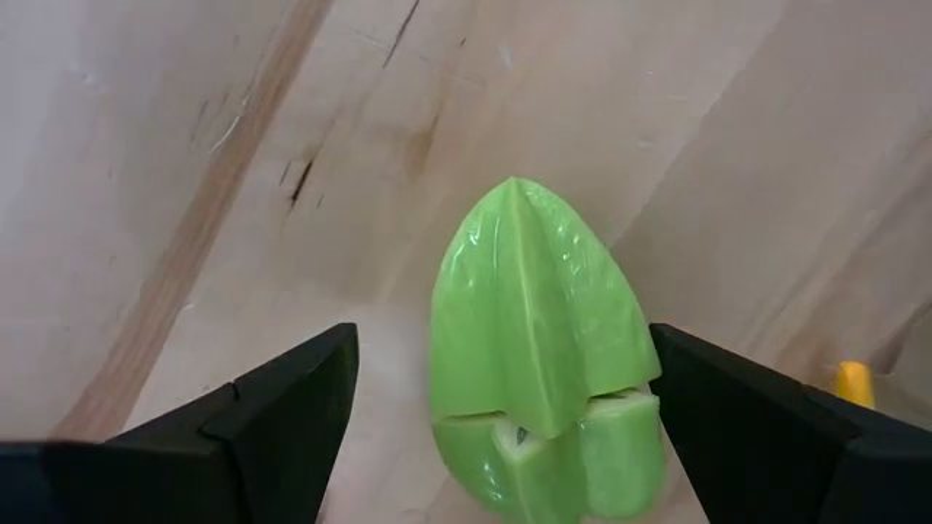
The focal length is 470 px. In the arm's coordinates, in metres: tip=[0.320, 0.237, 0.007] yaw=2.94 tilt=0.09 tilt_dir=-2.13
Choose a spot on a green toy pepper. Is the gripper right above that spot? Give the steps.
Green toy pepper: pixel (545, 417)
Where the gripper would land: (512, 348)
Error right in the image ≈ 0.004 m
Error up in the image ≈ -0.003 m
Image right, in the arm's axes = (cos(yaw), sin(yaw)) = (cos(2.94), sin(2.94)) = (-0.980, 0.200)
Image up, in the arm's axes = (-sin(yaw), cos(yaw)) = (-0.200, -0.980)
Move = error right * image right + error up * image up = 0.004 * (-0.980, 0.200) + (-0.003) * (-0.200, -0.980) = (-0.003, 0.004) m
Goal = tip + move = (0.320, 0.237) + (-0.003, 0.004) = (0.317, 0.241) m
Length of the move = sqrt((-0.003)^2 + 0.004^2) = 0.005 m
Lined up (within 0.02 m)? 0.005 < 0.02, so yes
